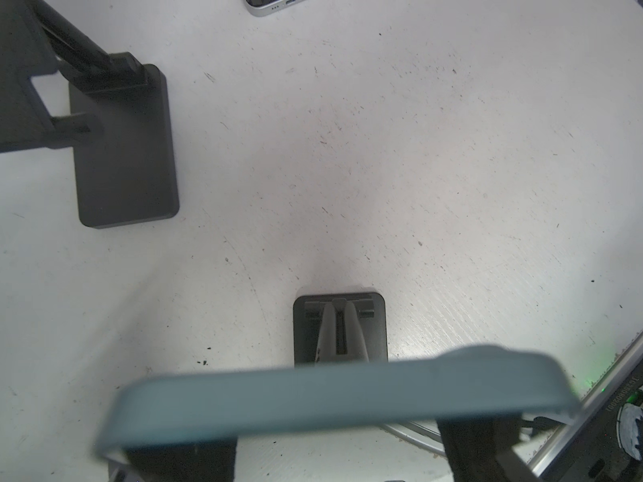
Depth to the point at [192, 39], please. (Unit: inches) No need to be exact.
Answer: 9 in
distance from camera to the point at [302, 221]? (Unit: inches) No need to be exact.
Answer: 9 in
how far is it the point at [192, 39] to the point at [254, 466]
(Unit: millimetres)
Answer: 332 mm
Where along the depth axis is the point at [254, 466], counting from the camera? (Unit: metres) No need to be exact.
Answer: 0.20 m
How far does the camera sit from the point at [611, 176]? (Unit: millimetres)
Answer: 231 mm
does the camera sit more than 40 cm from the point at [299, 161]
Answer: No
